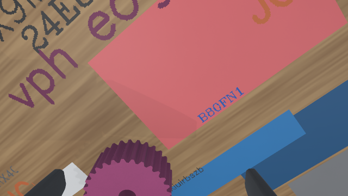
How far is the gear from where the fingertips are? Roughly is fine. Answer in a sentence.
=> The straight-line distance between the gripper tips and the gear is 28 mm.
